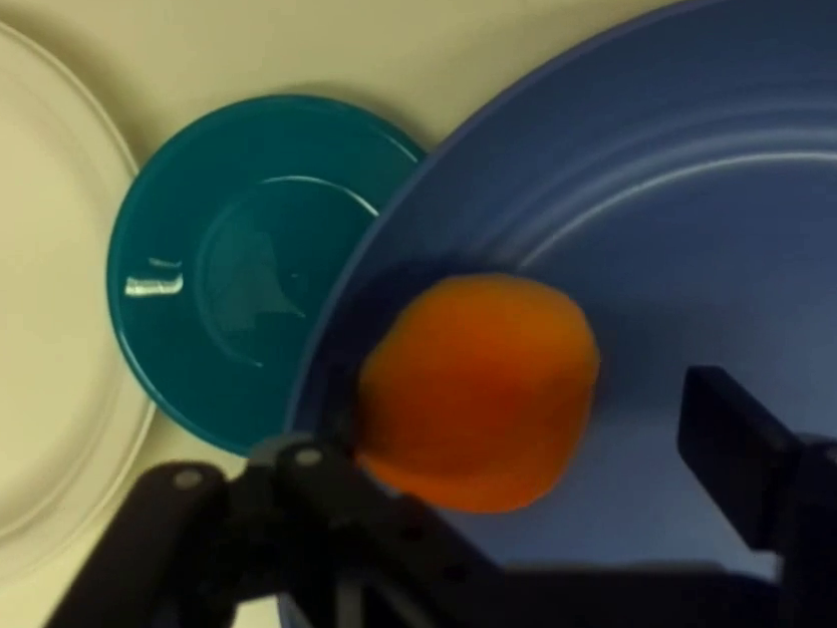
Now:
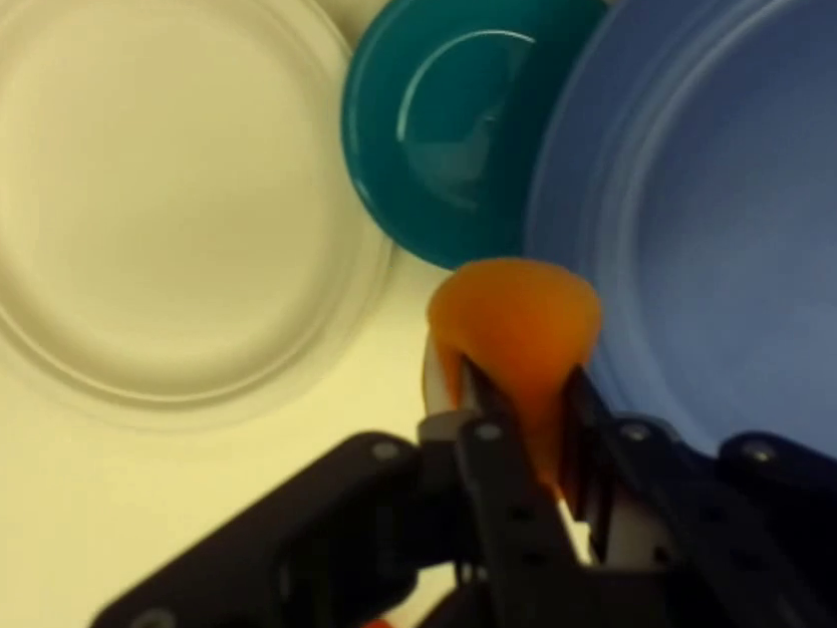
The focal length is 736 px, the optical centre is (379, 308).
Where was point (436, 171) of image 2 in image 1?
[224, 327]
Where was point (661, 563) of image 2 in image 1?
on the gripper
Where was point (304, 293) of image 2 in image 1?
[60, 448]
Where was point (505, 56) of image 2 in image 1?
[319, 207]
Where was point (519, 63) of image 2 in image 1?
[335, 217]
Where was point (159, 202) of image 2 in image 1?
out of view
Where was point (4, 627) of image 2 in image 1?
out of view
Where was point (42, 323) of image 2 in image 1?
out of view
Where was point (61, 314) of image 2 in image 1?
out of view
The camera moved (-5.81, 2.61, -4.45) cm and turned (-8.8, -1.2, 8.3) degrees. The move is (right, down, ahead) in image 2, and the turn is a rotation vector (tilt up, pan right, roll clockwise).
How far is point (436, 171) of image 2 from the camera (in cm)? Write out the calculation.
Same point in image 1: (224, 327)
Lens distortion: small
Corrected for the turn = (224, 327) rotated by (8.8, 1.2, -8.3) degrees = (235, 235)
Parallax in x = 235 - 436 = -201 px
Pixels from centre = 235 - 379 = -144 px
Depth = (focal length * move right - pixels from centre * move ahead) / parallax = (736 * (-5.81) - (-144) * (-4.45)) / (-201) = (-4276.16 - 640.8) / (-201) = -4916.96 / (-201) = 24.5 cm
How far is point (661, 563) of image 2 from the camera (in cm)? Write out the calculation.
Same point in image 1: it moves with the camera, so can't triangulate
Depth by eye ≈ 9.9 cm
